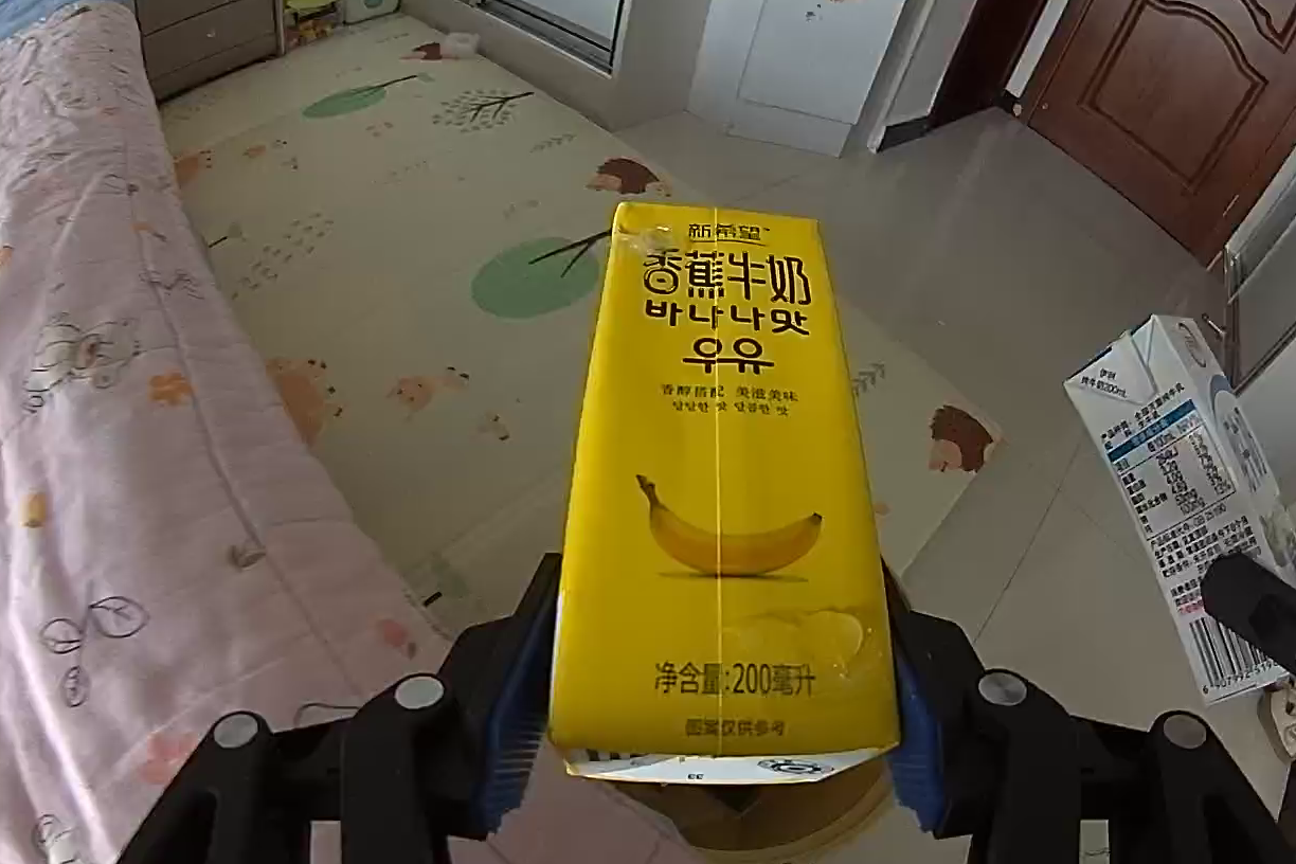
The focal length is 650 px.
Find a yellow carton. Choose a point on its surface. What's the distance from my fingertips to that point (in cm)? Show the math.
Where the fingertips would meet: pixel (709, 576), depth ≈ 13.1 cm
Yellow carton: pixel (720, 647), depth ≈ 8.3 cm
Forward = object depth - fingertip depth = 8.3 - 13.1 = -4.8 cm
Right of the fingertips ≈ 0.2 cm
Down from the fingertips ≈ -0.3 cm
Total distance = √(forward² + right² + down²) = √((-4.8)² + 0.2² + (-0.3)²) = 4.8 cm
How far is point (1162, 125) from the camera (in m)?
1.68
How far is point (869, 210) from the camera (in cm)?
133.1
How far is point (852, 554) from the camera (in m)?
0.09
